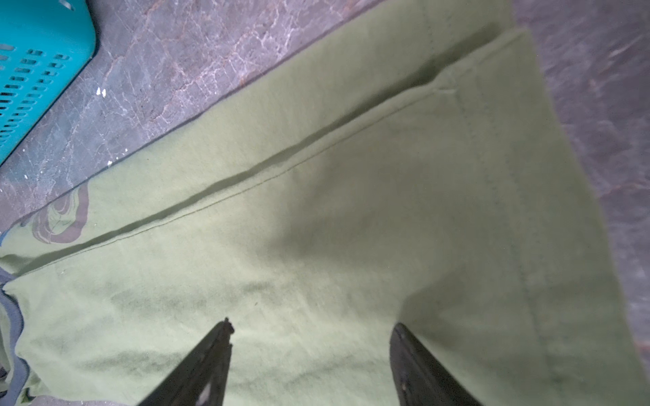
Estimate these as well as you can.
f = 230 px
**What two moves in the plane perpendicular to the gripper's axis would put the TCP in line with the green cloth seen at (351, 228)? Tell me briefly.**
It's 18mm right and 24mm up in the gripper's frame.

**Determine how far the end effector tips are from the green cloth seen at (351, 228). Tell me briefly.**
I'd put it at 48mm.

